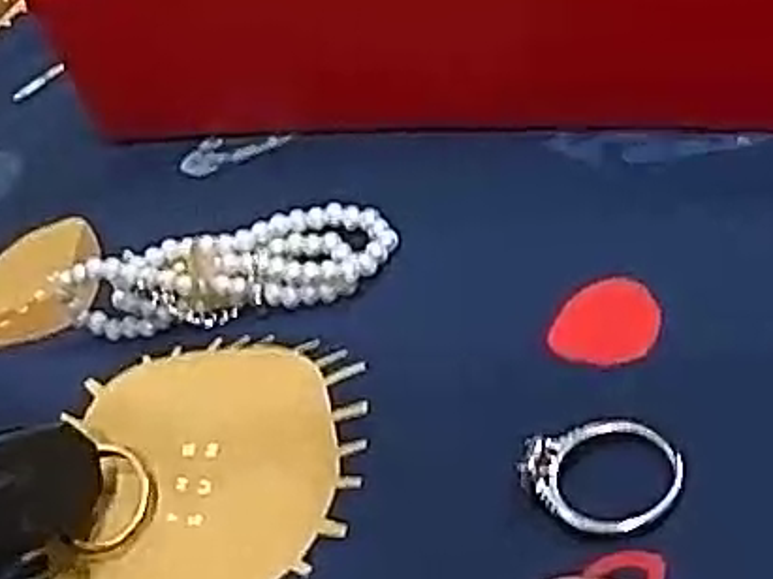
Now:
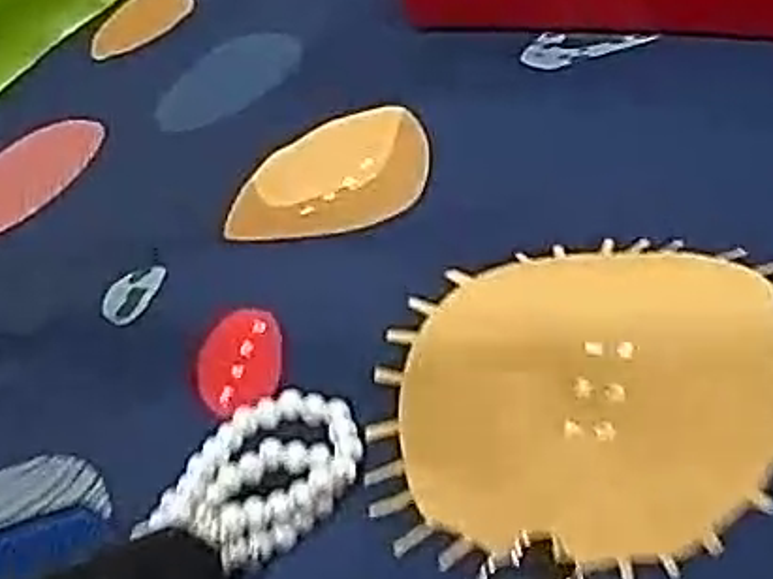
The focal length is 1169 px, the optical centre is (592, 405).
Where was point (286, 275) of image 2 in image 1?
out of view
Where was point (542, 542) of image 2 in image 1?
out of view
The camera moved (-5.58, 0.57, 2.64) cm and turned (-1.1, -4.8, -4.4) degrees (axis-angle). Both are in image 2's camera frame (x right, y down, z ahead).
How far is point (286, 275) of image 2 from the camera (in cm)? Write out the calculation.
Same point in image 1: out of view, so can't triangulate
Estimated depth ≈ 21.6 cm
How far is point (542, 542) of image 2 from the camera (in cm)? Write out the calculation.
Same point in image 1: out of view, so can't triangulate
Estimated depth ≈ 16.1 cm
